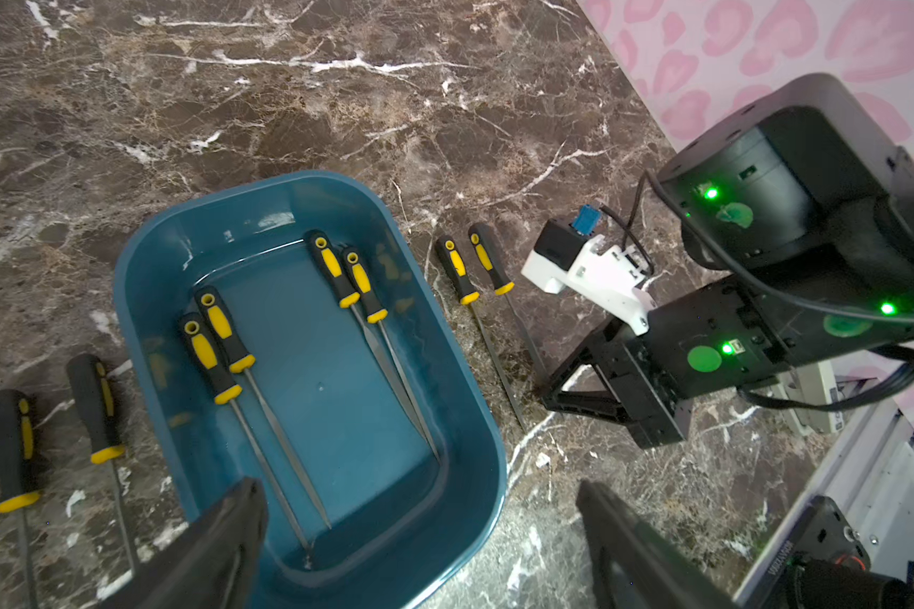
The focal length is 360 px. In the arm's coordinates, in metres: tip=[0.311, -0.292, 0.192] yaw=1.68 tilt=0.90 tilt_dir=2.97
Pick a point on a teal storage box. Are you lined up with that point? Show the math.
Teal storage box: pixel (152, 289)
Spot straight below the gripper: (336, 472)
Error right in the image ≈ -0.122 m
Error up in the image ≈ 0.098 m
Image right, in the arm's axes = (cos(yaw), sin(yaw)) = (cos(1.68), sin(1.68)) = (-0.109, 0.994)
Image up, in the arm's axes = (-sin(yaw), cos(yaw)) = (-0.994, -0.109)
Move = error right × image right + error up × image up = -0.122 × (-0.109, 0.994) + 0.098 × (-0.994, -0.109) = (-0.084, -0.132) m
Target = tip + move = (0.311, -0.292) + (-0.084, -0.132) = (0.227, -0.424) m
Distance to move = √((-0.084)² + (-0.132)²) = 0.156 m
Lined up (within 0.02 m)? 0.156 ≥ 0.02, so no
